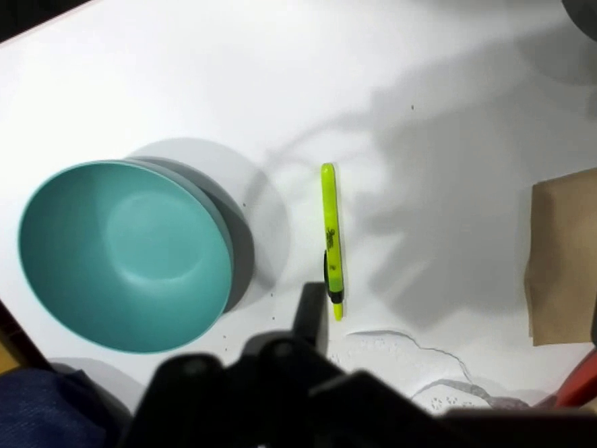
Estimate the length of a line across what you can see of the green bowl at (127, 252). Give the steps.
Actual span ≈ 17.2 cm
Edge pixels: (126, 160), (126, 351)
Span in pixels = 351 − 160 = 191 px
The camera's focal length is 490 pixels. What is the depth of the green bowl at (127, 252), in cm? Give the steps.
Distance from the camera = focal length × actual span ÷ span in pixels = 490 × 17.2 ÷ 191 = 44.1 cm
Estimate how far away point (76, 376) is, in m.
0.527
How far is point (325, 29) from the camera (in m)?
0.408
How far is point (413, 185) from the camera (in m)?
0.463
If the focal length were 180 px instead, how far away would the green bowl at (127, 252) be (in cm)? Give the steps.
Distance from the camera = focal length × actual span ÷ span in pixels = 180 × 17.2 ÷ 191 = 16.2 cm
